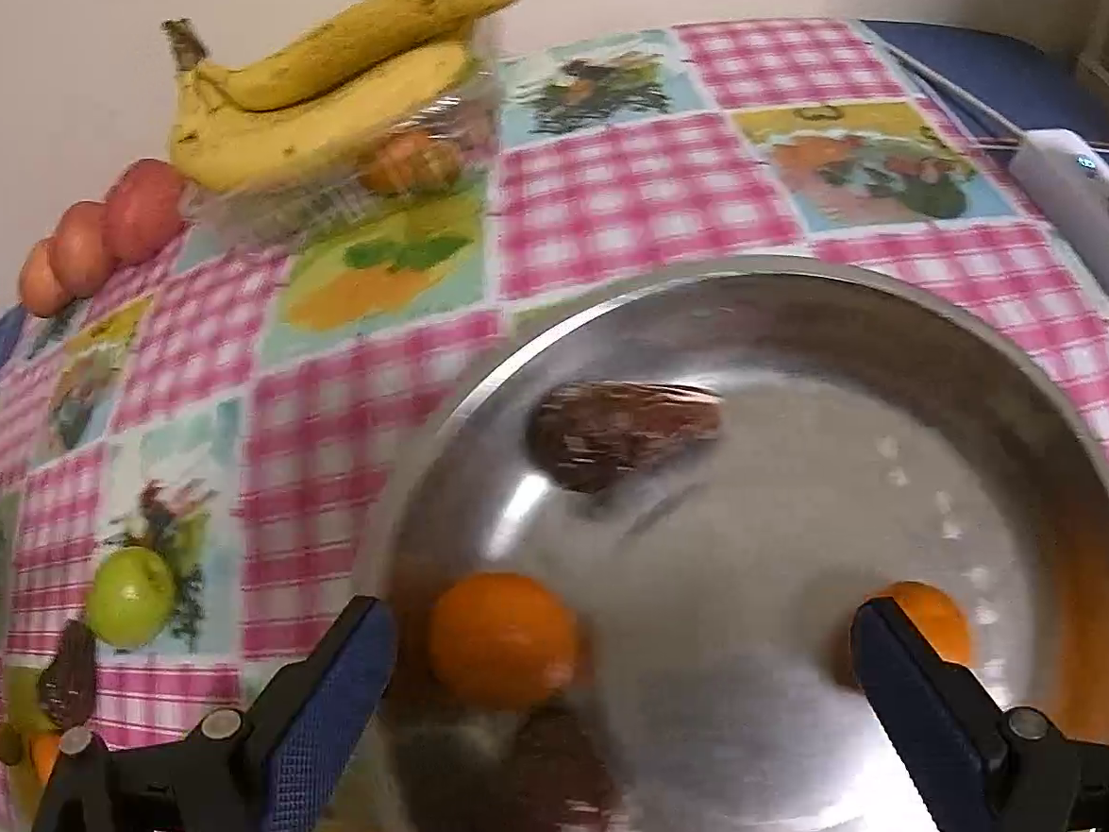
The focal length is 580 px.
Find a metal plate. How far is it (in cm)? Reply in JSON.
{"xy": [892, 442], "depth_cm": 18.1}
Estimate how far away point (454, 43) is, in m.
0.24
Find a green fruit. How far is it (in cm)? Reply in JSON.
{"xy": [131, 600], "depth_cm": 16.4}
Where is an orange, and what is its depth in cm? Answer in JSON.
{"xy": [504, 642], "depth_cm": 14.2}
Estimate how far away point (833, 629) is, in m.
0.16
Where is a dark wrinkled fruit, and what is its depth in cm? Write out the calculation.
Pixel: (593, 433)
Endpoints: (625, 382), (625, 475)
Size in the image = 475 − 382 = 93 px
Physical size ≈ 2.8 cm
Distance from the camera = focal length × physical size ÷ size in the image = 580 × 2.8 ÷ 93 = 17.5 cm
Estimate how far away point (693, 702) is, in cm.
15.8
